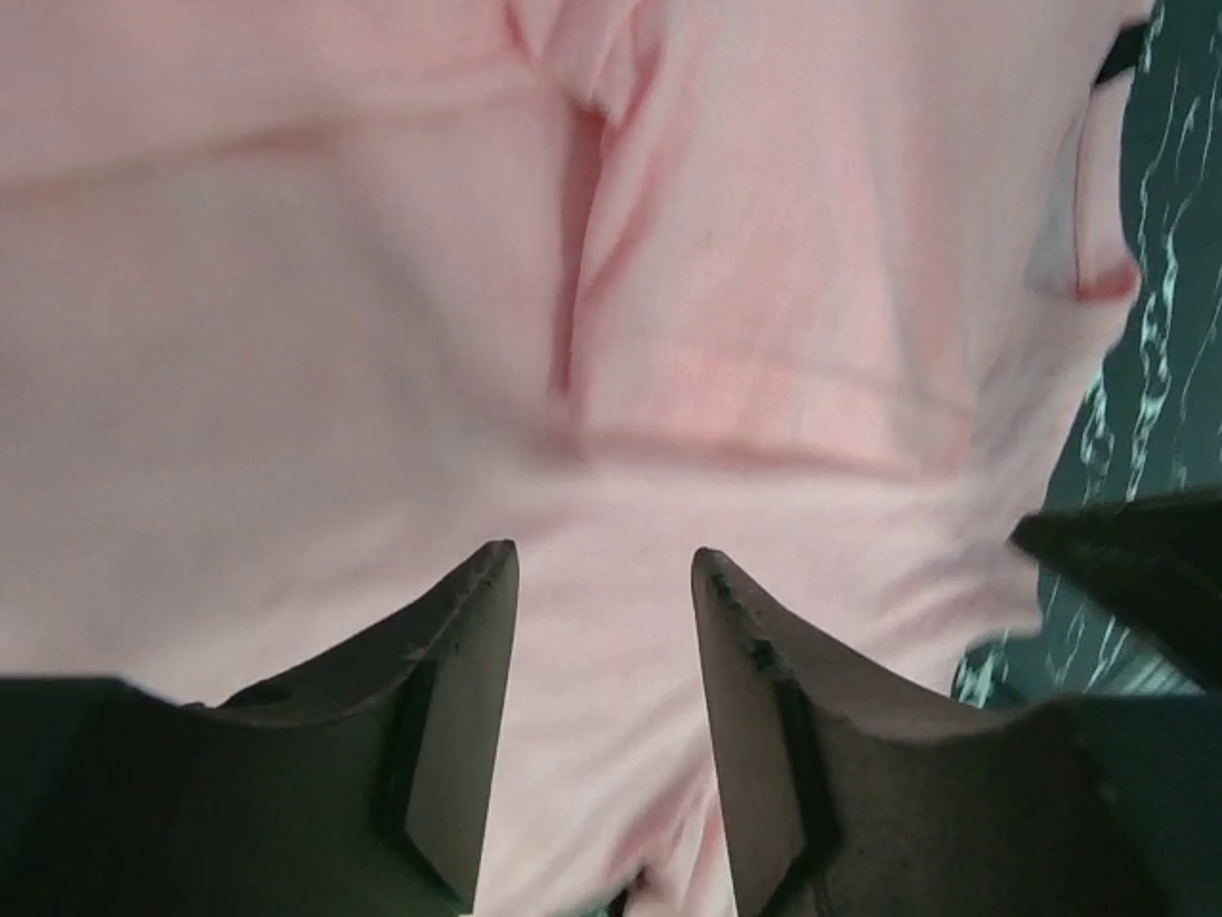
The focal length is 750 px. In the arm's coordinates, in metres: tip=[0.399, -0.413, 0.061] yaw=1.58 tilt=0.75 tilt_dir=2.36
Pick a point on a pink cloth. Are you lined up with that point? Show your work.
Pink cloth: pixel (617, 285)
Where the gripper would land if lowered straight down: (526, 504)
Offset right in the picture ≈ 0.023 m
Offset up in the picture ≈ 0.050 m
Picture right, in the arm's axes = (cos(yaw), sin(yaw)) = (cos(1.58), sin(1.58)) = (-0.009, 1.000)
Picture up, in the arm's axes = (-sin(yaw), cos(yaw)) = (-1.000, -0.009)
Move = offset right · picture right + offset up · picture up = 0.023 · (-0.009, 1.000) + 0.050 · (-1.000, -0.009) = (-0.050, 0.023) m
Goal = tip + move = (0.399, -0.413) + (-0.050, 0.023) = (0.349, -0.390) m
Distance to move = √((-0.050)² + 0.023²) = 0.055 m
Lined up (within 0.02 m)? 0.055 ≥ 0.02, so no
